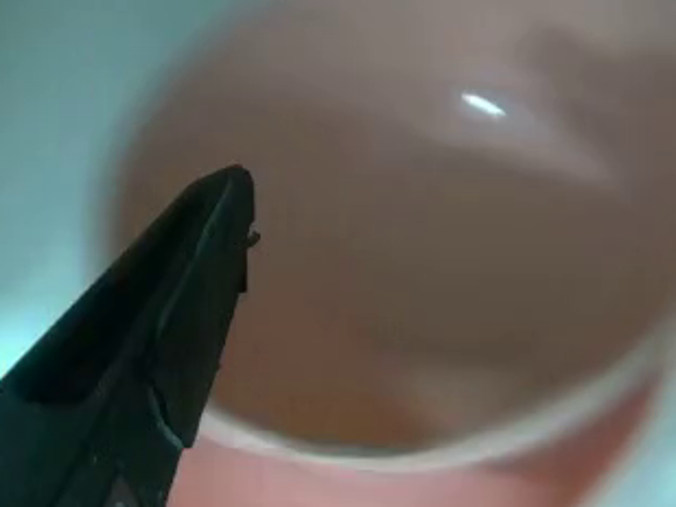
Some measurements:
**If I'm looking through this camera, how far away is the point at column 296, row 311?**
The point at column 296, row 311 sits about 248 millimeters away.

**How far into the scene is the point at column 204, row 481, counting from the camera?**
It's roughly 226 millimeters from the lens.

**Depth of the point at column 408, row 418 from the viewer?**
230 millimeters.

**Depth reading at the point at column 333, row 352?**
About 244 millimeters.

